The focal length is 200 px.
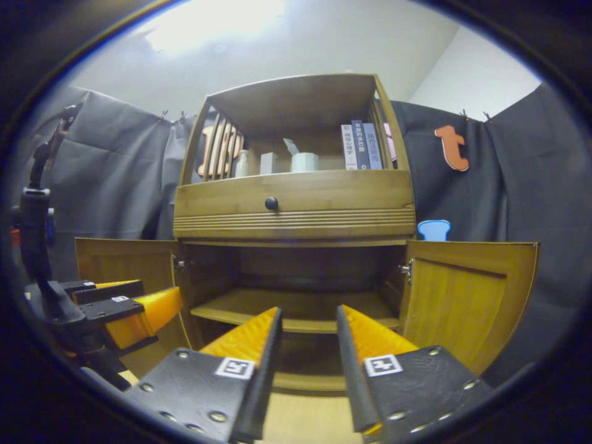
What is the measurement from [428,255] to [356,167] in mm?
422

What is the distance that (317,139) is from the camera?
31.22 inches

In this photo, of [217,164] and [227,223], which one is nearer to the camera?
[227,223]

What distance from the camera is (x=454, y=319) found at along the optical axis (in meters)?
0.16

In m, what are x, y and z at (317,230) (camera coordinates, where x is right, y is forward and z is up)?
(0.040, 0.356, -0.017)

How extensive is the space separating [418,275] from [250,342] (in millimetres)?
327

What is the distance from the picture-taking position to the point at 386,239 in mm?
340

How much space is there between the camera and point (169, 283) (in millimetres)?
376

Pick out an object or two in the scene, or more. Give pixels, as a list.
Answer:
- black stand (38, 234)

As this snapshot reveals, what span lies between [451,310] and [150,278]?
21.16 inches

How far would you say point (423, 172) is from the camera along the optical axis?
0.76 metres

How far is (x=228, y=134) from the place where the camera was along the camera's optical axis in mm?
728

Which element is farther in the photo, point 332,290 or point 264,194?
point 332,290

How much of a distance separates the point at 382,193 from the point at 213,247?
508 millimetres

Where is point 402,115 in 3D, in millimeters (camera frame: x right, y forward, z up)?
(579, 831, 677)

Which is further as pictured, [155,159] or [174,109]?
[174,109]

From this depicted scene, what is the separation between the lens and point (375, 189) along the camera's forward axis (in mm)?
354

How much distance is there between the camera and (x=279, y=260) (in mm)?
712
